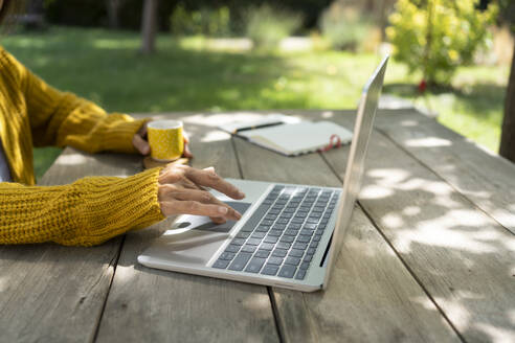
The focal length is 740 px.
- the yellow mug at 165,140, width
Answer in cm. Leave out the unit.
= 7.7
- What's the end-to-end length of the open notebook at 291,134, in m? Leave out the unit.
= 0.271
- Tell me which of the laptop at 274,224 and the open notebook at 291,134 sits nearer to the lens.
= laptop
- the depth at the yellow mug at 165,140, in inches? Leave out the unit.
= 53.9
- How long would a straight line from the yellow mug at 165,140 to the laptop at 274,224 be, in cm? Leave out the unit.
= 36.2
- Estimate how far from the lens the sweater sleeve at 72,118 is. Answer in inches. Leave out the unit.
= 58.9
